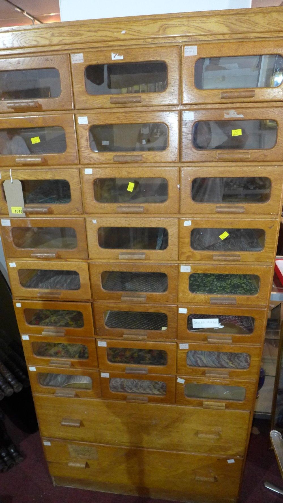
In reality, the beige auction tag at (x=14, y=197) is 0.06 m wide.
The true length of the beige auction tag at (x=14, y=197), not its pixel size, is 0.12 m.
Judging true size, the larger of the bottom drawer at (x=143, y=424) and the drawer glass pane at (x=234, y=134) is the bottom drawer.
From one end to the other, the wooden drawer handle at (x=237, y=94) is roughly 0.09 m.
The range from the camera to the drawer glass pane at (x=234, y=134) is 1.25 m.
Of the two, the beige auction tag at (x=14, y=197) and the bottom drawer at (x=143, y=424), the farther is the bottom drawer.
